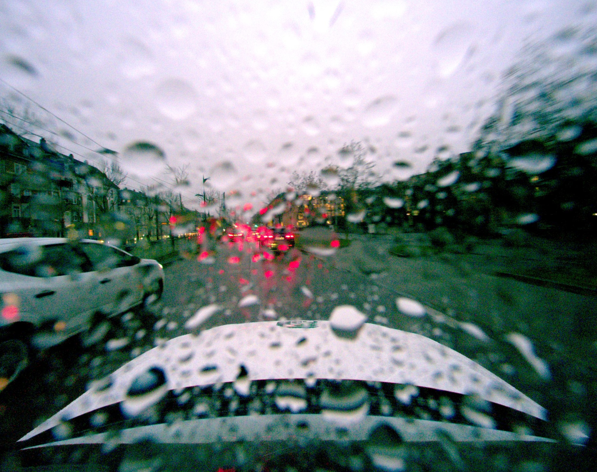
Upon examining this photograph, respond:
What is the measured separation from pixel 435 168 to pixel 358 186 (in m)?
7.45

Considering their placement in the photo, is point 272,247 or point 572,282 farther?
point 272,247

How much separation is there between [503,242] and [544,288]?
9.12 meters

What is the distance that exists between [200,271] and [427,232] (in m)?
21.9

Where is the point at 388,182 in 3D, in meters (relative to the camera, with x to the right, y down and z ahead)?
(10.94, -6.50, 30.99)

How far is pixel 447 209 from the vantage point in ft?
71.0

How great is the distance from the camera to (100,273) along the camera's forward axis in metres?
3.65

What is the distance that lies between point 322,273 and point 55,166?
8.13 meters

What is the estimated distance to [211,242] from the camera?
25022mm

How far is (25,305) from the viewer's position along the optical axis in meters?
2.65

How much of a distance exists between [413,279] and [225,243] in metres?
27.1

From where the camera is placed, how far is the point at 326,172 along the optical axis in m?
20.3

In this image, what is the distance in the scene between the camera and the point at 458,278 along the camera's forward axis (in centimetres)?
674

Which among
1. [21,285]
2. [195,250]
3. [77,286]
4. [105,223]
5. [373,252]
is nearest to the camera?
[21,285]

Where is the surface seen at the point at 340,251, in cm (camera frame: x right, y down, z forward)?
(239, 85, 1473)

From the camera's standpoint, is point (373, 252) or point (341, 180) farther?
point (341, 180)

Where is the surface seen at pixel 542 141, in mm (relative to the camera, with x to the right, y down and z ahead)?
(5967, -2271, 6203)

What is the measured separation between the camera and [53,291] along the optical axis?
2.96 meters

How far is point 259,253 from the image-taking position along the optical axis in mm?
13412

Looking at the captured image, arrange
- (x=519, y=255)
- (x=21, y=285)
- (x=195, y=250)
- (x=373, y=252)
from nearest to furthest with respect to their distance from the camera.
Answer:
(x=21, y=285) < (x=519, y=255) < (x=373, y=252) < (x=195, y=250)

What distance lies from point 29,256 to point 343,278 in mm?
6447

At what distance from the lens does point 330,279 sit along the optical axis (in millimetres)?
7518

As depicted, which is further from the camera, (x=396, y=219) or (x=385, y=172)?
(x=396, y=219)
